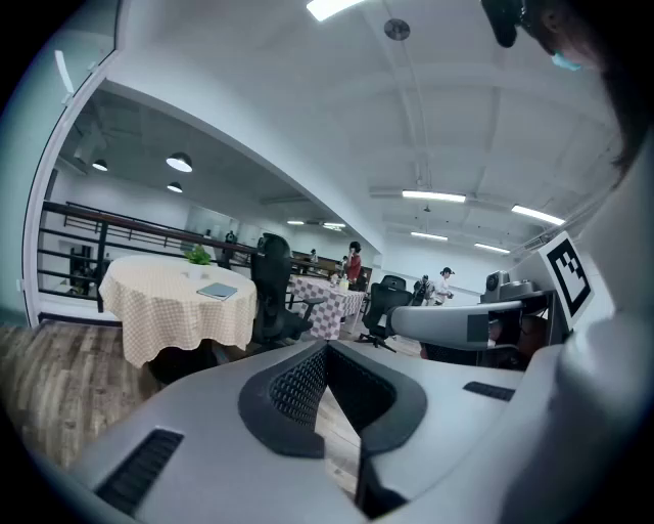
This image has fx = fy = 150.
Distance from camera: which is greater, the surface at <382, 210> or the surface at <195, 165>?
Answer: surface at <382, 210>
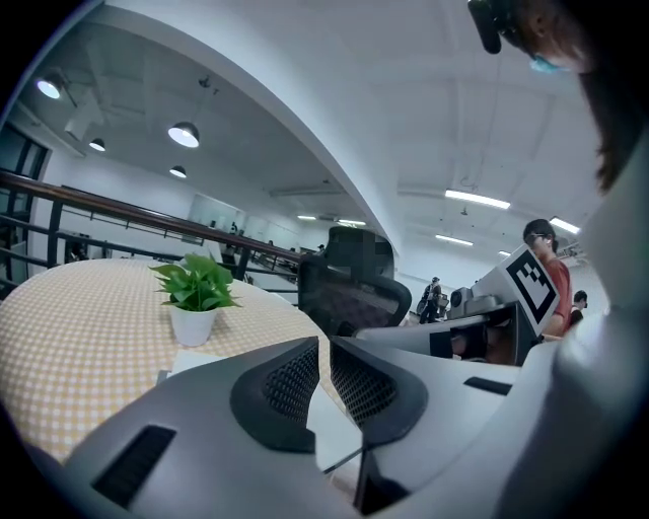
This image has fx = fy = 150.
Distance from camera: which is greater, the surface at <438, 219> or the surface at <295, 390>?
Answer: surface at <438, 219>
